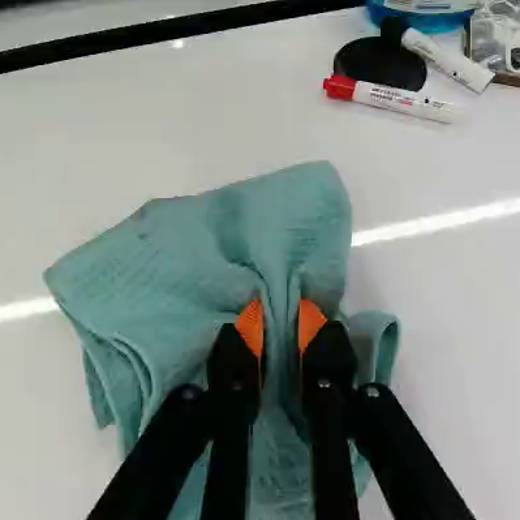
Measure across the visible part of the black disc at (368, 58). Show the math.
Actual span ≈ 8.5 cm
Endpoints: (338, 52), (425, 69)
Apparent span = √((425 - 338)² + (69 - 52)²) = 89 px
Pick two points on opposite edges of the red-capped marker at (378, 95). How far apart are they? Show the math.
Actual span ≈ 11.8 cm
Endpoints: (323, 83), (455, 112)
Apparent span = √((455 - 323)² + (112 - 83)²) = 135 px
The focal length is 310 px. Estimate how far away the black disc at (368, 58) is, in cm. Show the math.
Distance = focal length × actual span / apparent span = 310 × 8.5 / 89 = 29.6 cm
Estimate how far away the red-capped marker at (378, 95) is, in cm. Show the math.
Distance = focal length × actual span / apparent span = 310 × 11.8 / 135 = 27.1 cm
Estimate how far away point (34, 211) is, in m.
0.248
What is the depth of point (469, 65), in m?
0.279
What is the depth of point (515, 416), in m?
0.190
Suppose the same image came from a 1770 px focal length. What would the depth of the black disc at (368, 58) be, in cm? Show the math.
Distance = focal length × actual span / apparent span = 1770 × 8.5 / 89 = 169.0 cm
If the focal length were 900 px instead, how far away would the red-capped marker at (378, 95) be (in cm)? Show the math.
Distance = focal length × actual span / apparent span = 900 × 11.8 / 135 = 78.7 cm
